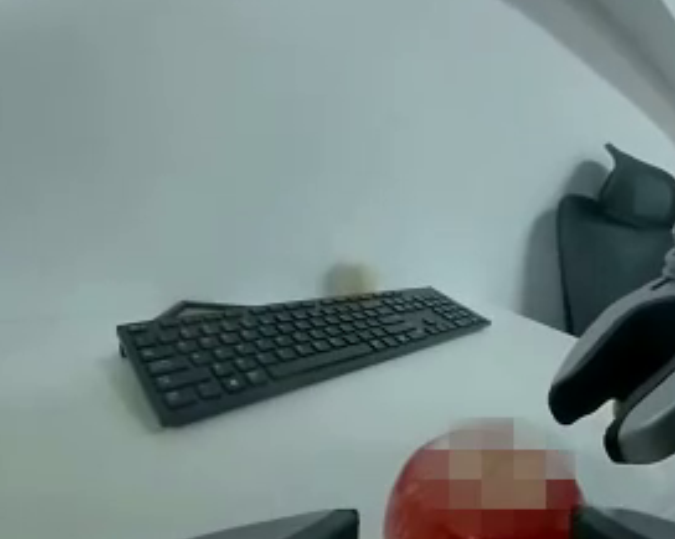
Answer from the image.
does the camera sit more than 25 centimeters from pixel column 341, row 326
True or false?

true

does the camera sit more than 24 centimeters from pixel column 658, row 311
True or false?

false

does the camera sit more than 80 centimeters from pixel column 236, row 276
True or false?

false

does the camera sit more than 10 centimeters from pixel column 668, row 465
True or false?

true

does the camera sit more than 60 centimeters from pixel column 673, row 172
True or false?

true

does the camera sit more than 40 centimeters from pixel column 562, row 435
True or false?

false

